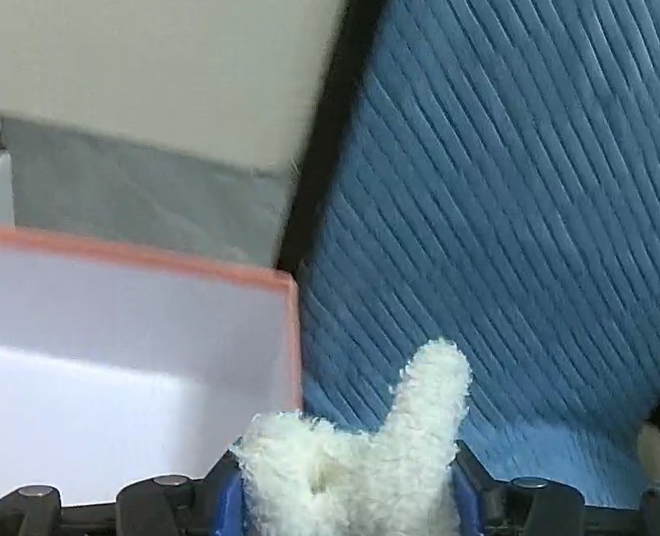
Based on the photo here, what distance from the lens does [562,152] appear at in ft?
1.33

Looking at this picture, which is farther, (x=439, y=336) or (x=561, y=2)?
(x=439, y=336)

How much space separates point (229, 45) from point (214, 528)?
1.111 feet

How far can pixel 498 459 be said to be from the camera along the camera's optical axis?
19.91 inches

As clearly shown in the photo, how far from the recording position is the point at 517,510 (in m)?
0.10

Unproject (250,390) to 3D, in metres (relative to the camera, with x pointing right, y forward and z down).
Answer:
(-0.064, 0.486, 0.098)

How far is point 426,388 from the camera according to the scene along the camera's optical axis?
0.14 meters

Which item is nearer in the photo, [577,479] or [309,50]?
[309,50]

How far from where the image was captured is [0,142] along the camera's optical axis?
88.5 cm

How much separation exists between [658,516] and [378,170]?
34.3cm

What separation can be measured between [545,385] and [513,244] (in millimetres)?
158

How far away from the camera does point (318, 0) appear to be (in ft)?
1.17

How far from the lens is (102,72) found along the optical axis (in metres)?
0.39

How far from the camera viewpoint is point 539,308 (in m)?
0.48

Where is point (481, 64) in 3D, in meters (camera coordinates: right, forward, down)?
(0.096, 0.373, -0.132)

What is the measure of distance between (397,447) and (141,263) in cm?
32.9

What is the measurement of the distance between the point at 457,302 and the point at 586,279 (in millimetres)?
108

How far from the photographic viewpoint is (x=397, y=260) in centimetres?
45.0

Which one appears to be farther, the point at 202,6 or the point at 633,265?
the point at 633,265

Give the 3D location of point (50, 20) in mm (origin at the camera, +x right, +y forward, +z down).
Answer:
(-192, 369, -172)

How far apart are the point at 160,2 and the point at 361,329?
285mm
